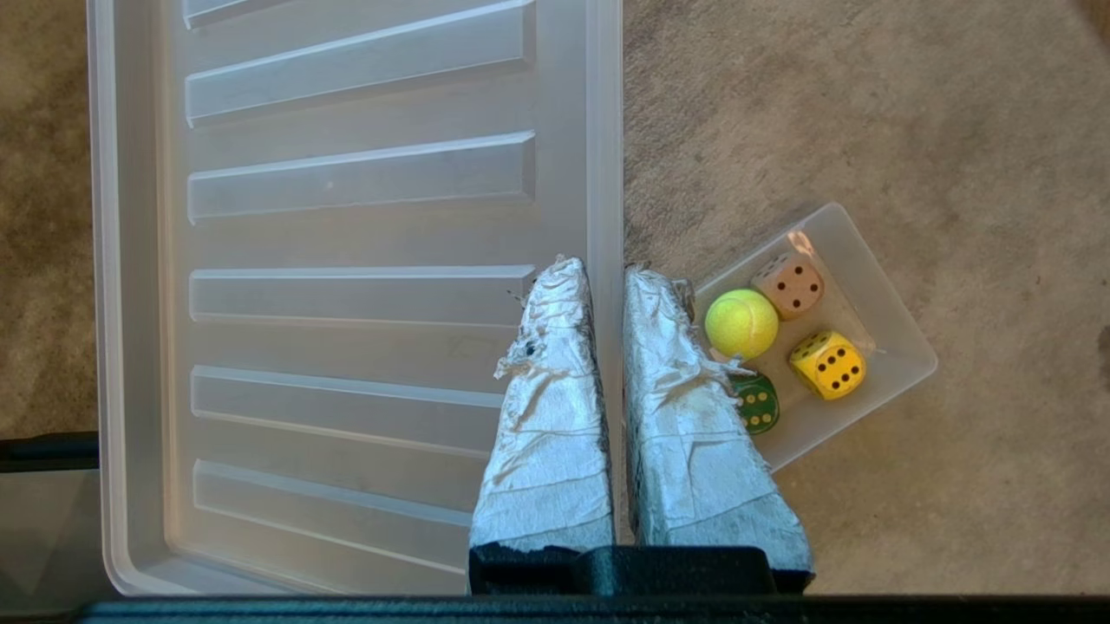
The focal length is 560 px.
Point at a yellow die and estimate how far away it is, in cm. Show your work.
Pixel: (826, 362)
Edges: (808, 337), (849, 392)
Size in pixels = √((849 − 808)² + (392 − 337)²) = 69 px
Actual size ≈ 6.0 cm
Distance from the camera = focal length × actual size ÷ size in pixels = 560 × 6.0 ÷ 69 = 48.7 cm
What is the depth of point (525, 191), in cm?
14.9
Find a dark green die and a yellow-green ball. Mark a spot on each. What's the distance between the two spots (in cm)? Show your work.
Dark green die: pixel (757, 399), depth ≈ 50.8 cm
Yellow-green ball: pixel (741, 319), depth ≈ 49.3 cm
Gap across the image ≈ 7.6 cm
Depth gap = 50.8 − 49.3 = 1.5 cm
Straight-line distance = √(gap across the image² + depth gap²) = √(7.6² + 1.5²) = 7.7 cm
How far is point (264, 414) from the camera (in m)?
0.186
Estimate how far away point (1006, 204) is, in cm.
53.2
